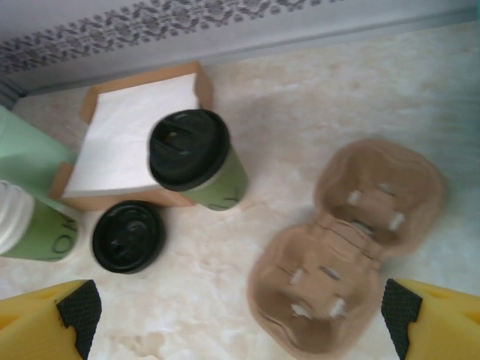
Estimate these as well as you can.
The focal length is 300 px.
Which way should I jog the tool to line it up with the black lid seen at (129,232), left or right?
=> left
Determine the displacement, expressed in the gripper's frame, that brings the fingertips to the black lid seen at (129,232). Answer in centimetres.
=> 14.2 centimetres to the left, 15.0 centimetres down, 24.6 centimetres forward
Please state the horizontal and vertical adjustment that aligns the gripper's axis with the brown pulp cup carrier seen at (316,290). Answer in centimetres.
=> 7.6 centimetres to the right, 15.3 centimetres down
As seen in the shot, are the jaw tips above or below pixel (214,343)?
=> above
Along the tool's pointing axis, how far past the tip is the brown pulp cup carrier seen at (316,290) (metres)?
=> about 0.149 metres
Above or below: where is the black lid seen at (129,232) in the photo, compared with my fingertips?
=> above
